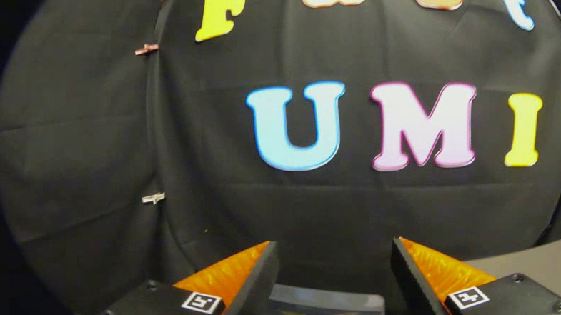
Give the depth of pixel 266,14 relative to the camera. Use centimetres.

Roughly 69.6cm.

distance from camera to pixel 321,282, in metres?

Roughly 0.821m.

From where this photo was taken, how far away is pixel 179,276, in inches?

Roughly 36.6in.

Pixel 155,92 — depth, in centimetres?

Roughly 84.3cm.

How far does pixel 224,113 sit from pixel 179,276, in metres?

Roughly 0.904m.

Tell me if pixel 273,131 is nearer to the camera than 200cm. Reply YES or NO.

YES.

